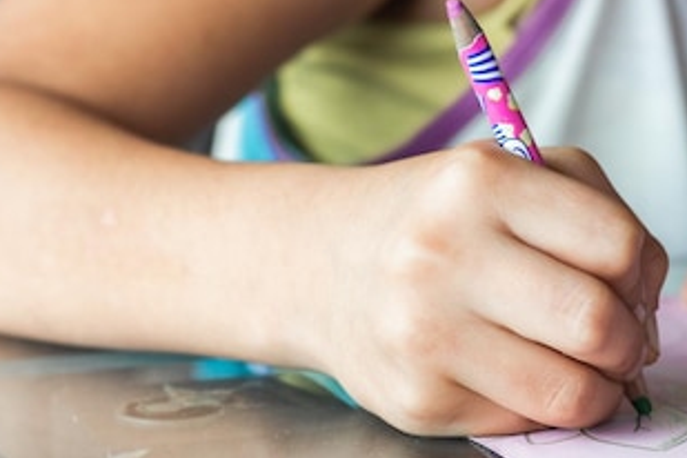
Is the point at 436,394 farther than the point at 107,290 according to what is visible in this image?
No

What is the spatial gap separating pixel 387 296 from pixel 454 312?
0.06 ft

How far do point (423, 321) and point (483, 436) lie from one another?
4 centimetres

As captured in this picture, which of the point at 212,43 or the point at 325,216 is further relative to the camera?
the point at 212,43

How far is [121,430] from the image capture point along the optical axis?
0.53 meters

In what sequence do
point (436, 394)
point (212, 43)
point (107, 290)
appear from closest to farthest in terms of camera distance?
point (436, 394) < point (107, 290) < point (212, 43)

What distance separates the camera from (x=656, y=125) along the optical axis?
0.86m

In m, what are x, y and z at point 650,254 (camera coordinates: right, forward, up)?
(0.09, 0.53, -0.01)

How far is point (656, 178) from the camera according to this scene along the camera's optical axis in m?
0.85

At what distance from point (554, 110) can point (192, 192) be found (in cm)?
27

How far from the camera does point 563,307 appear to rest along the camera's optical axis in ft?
1.67

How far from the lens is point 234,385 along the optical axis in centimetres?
58

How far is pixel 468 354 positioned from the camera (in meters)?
0.52

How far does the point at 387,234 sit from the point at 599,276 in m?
0.06

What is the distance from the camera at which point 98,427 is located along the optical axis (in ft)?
1.75

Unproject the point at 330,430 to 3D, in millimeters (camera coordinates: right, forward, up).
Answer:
(-4, 529, -55)

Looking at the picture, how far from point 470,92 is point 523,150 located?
0.31 metres

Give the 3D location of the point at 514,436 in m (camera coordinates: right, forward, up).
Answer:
(0.05, 0.52, -0.06)

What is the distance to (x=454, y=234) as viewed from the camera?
1.70 ft

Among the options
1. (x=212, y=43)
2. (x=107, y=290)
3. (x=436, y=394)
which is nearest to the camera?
(x=436, y=394)

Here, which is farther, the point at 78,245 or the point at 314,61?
the point at 314,61

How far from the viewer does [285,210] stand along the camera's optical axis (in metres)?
0.59

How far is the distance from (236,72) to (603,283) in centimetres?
28
